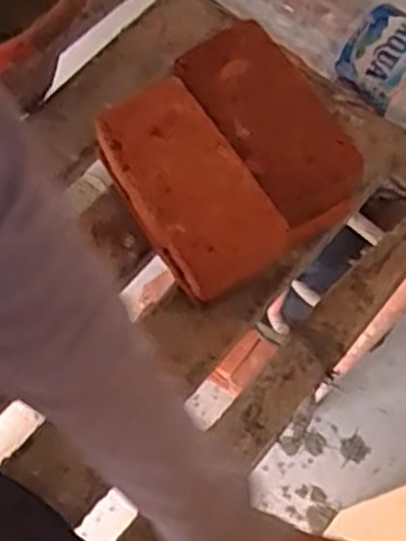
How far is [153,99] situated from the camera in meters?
0.58

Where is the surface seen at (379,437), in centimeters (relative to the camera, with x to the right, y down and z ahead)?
(49.8, 47.3, 217.4)

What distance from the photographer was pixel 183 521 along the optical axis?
40.5 centimetres

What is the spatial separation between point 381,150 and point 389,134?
19 mm

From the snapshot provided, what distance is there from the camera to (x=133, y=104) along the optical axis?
58.3 cm

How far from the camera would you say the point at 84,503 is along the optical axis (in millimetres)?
567

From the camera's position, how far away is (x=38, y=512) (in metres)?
0.51

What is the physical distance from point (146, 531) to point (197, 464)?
16.5 centimetres

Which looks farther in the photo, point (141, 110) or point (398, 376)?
point (398, 376)

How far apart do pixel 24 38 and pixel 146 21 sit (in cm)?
22.3

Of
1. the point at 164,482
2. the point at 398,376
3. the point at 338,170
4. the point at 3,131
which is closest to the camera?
the point at 3,131

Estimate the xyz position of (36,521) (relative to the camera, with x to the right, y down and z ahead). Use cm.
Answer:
(-10.8, 16.3, 49.8)

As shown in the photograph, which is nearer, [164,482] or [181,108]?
[164,482]

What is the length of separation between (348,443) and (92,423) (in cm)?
185.3

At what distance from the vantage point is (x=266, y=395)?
0.59 meters

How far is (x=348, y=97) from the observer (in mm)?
690

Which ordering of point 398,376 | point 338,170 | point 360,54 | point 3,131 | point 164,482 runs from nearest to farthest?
point 3,131
point 164,482
point 338,170
point 360,54
point 398,376

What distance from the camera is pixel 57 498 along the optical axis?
56.1 centimetres

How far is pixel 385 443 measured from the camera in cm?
216.5

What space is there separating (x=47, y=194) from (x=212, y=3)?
1.276ft

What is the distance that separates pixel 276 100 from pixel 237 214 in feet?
0.33

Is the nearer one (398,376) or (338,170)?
(338,170)

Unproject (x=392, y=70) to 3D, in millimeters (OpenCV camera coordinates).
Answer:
(161, -170, 649)
